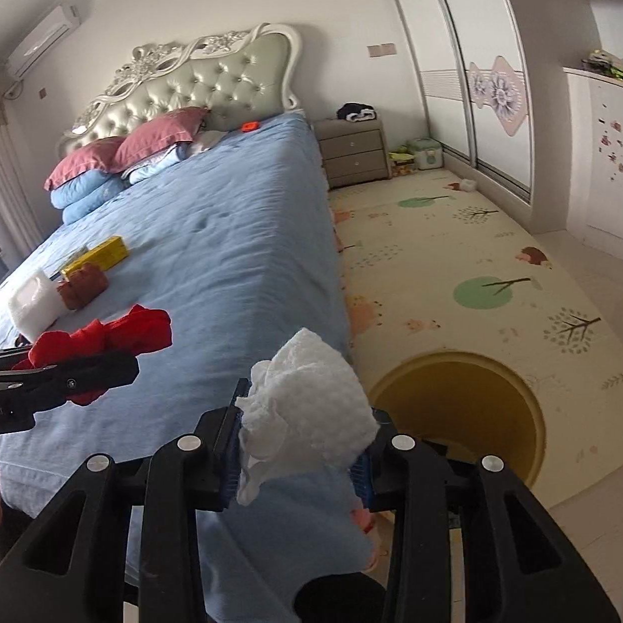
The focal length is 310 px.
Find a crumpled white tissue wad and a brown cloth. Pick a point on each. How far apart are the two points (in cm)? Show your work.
Crumpled white tissue wad: pixel (308, 408), depth ≈ 8.1 cm
Brown cloth: pixel (86, 285), depth ≈ 35.1 cm
Gap in the image plane ≈ 29.1 cm
Depth gap = 35.1 - 8.1 = 27.0 cm
Distance = sqrt(gap in the image plane^2 + depth gap^2) = sqrt(29.1^2 + 27.0^2) = 39.7 cm
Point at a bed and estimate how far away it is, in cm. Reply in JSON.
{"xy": [219, 252], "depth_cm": 35.0}
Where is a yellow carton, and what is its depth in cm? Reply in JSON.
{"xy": [98, 255], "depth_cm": 43.3}
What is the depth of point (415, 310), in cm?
88.8
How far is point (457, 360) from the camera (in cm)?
42.8
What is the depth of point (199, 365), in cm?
20.2
